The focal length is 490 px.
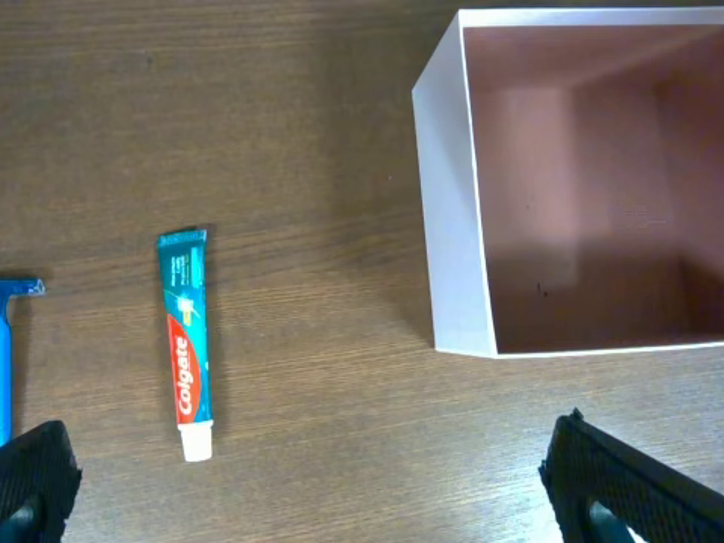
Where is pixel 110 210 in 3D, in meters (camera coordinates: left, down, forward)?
(0.169, -0.041, 0.315)

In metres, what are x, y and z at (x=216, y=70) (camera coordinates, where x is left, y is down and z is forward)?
(0.104, -0.144, 0.340)

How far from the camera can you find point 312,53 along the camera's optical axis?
1.162 feet

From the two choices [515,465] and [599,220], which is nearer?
[515,465]

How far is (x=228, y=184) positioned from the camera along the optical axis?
331 millimetres

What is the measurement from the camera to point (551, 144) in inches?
14.77

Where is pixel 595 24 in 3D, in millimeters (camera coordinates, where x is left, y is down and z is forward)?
(-136, -144, 298)

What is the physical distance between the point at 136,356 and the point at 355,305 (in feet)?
0.486

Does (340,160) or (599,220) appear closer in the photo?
(340,160)

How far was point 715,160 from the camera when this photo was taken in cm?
34.7

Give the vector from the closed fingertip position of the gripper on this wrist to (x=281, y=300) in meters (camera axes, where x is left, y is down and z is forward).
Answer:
(0.045, -0.014, 0.232)

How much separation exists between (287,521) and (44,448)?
0.264 meters

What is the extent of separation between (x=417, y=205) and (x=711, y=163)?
0.198 metres

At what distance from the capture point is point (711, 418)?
370 millimetres

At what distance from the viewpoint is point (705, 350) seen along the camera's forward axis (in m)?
0.376

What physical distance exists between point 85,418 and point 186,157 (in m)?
0.184

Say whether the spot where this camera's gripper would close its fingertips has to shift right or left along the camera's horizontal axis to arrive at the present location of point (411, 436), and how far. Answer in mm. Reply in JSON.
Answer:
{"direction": "right", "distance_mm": 42}

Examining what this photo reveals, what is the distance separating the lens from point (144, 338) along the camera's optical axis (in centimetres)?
30.8

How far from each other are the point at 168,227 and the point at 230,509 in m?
0.188

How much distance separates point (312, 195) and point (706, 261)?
10.81 inches

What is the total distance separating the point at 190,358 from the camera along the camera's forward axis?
293 millimetres

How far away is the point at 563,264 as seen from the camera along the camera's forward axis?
364mm

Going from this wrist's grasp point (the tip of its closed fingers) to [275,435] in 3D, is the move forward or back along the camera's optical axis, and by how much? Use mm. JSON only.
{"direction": "forward", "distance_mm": 221}

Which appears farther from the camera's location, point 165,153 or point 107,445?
point 165,153

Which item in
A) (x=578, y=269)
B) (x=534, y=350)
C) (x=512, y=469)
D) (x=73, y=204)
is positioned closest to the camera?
(x=534, y=350)

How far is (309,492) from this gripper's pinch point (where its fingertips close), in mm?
247

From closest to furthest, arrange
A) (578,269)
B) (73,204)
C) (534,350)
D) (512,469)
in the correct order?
1. (534,350)
2. (73,204)
3. (512,469)
4. (578,269)
